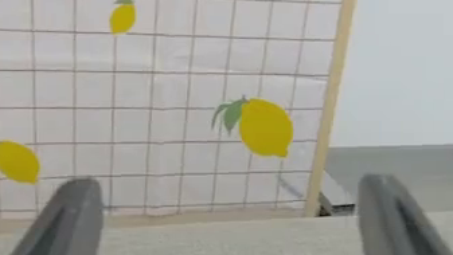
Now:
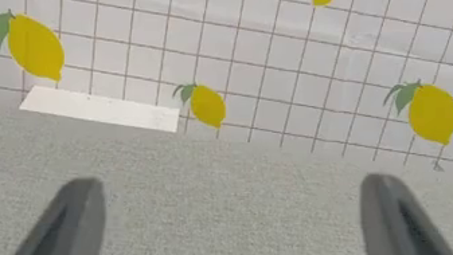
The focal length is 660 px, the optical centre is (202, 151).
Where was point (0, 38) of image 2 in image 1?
out of view
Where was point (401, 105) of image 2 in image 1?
[230, 124]
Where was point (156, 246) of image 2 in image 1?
out of view
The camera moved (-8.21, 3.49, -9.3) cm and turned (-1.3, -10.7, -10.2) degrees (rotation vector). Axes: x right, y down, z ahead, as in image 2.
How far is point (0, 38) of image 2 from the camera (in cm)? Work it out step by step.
Same point in image 1: out of view, so can't triangulate
Depth ~ 95.2 cm
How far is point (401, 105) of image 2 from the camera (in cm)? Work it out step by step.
Same point in image 1: (230, 124)
Lens distortion: small
Corrected for the turn = (230, 124) rotated by (1.3, 10.7, 10.2) degrees = (361, 125)
Parallax in x = 361 - 401 = -40 px
Pixels from centre = 361 - 202 = 159 px
Depth = (focal length * move right - pixels from centre * move ahead) / parallax = (660 * (-8.21) - 159 * (-9.3)) / (-40) = (-5418.6 - (-1478.7)) / (-40) = -3939.9 / (-40) = 98.5 cm
